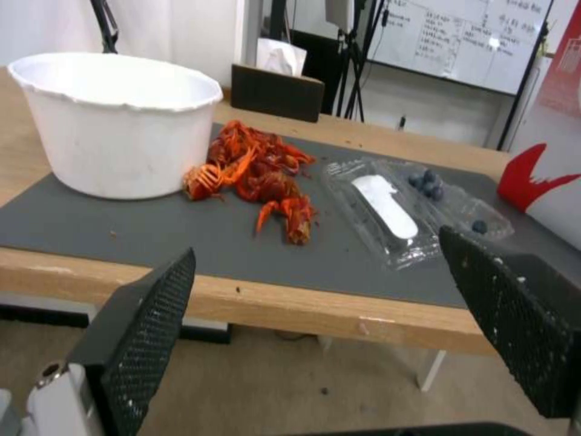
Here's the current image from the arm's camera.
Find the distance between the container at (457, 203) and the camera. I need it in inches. 18.3 in
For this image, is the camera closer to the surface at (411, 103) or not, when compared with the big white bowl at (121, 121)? no
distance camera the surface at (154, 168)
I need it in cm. 33.1 cm
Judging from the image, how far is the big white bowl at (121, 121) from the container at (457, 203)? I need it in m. 0.476 m
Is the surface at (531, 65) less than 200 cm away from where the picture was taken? no
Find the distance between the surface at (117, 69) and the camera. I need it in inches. 17.3 in
